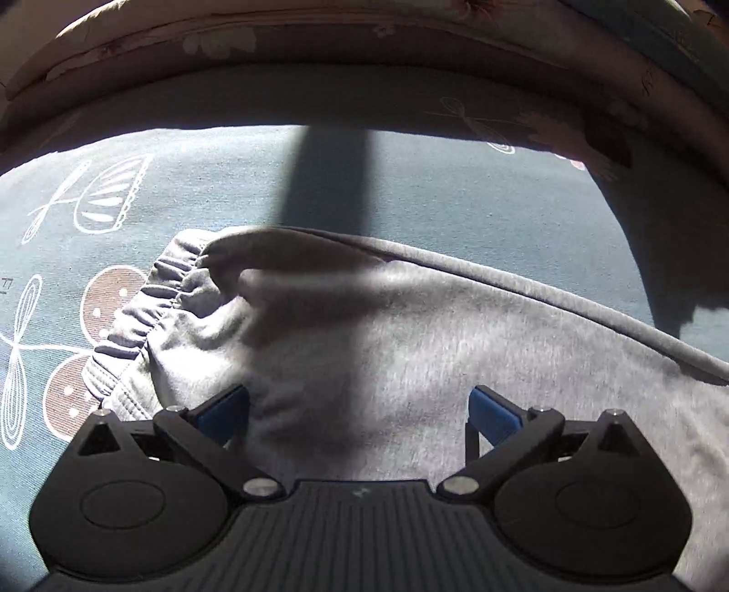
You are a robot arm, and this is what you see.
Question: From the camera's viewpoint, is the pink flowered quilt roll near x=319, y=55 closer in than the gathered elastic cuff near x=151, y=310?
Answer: nope

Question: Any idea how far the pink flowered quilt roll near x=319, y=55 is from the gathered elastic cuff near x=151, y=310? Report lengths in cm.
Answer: 47.0 cm

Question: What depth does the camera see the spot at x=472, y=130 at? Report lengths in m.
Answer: 0.298 m

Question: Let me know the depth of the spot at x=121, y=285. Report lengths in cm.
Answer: 18.0 cm

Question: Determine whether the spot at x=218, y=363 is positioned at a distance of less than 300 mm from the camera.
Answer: yep

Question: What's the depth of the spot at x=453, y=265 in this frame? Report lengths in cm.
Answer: 17.2 cm

